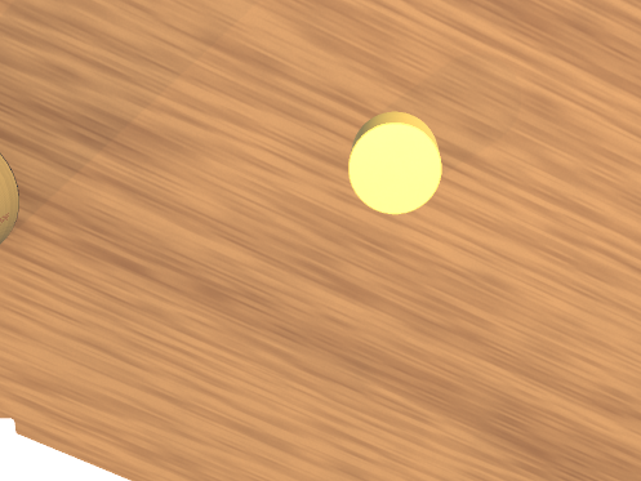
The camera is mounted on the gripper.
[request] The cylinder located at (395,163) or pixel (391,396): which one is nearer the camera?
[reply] the cylinder located at (395,163)
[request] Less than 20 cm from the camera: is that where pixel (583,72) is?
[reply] no
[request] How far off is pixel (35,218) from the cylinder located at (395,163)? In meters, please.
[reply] 0.148 m
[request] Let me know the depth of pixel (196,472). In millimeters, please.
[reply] 397 mm
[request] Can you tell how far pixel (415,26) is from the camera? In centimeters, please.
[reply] 33.6 cm
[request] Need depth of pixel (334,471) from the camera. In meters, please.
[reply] 0.392 m
